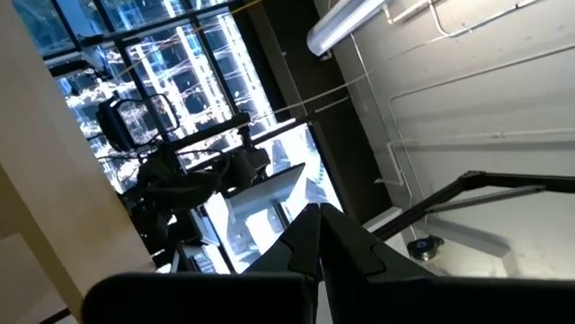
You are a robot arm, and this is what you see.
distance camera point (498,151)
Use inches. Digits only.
94.7
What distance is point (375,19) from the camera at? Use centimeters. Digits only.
293.4
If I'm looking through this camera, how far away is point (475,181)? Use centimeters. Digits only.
94.2
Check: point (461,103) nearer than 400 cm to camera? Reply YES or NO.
YES
